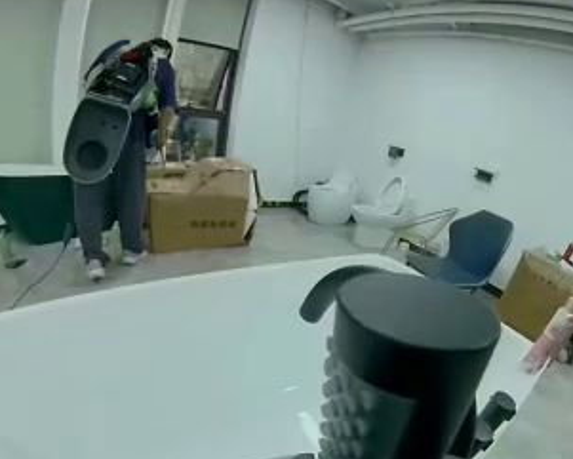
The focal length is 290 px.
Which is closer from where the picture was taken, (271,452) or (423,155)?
(271,452)

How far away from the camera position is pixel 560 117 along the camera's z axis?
72.51 inches

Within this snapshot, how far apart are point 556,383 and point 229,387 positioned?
1917 millimetres

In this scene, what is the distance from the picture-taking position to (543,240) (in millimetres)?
1950

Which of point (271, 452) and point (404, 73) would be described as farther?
point (404, 73)

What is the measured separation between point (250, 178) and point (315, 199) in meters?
1.303

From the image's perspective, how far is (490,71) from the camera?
7.792 ft

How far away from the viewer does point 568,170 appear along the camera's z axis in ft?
5.881

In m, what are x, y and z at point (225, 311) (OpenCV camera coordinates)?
(-0.175, 0.221, 0.786)

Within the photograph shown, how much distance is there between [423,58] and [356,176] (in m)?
1.612

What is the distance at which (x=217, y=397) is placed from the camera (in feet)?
2.506

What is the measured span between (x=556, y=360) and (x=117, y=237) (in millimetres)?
3619

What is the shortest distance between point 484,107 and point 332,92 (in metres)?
1.943

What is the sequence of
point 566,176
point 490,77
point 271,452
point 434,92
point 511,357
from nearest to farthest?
point 511,357, point 271,452, point 566,176, point 490,77, point 434,92

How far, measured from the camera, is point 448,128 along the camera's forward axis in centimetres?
277.6

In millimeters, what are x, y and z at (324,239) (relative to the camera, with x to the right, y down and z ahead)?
(394, 93, 3046)

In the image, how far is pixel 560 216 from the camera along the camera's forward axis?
6.018ft

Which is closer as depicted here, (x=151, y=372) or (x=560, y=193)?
(x=151, y=372)

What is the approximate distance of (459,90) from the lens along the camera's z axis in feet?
8.718

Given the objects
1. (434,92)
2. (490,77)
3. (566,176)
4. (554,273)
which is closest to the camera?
(554,273)

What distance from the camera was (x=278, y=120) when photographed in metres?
3.648

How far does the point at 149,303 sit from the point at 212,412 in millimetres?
379

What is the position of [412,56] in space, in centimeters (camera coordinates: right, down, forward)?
(133.8, -212.6, 311.8)
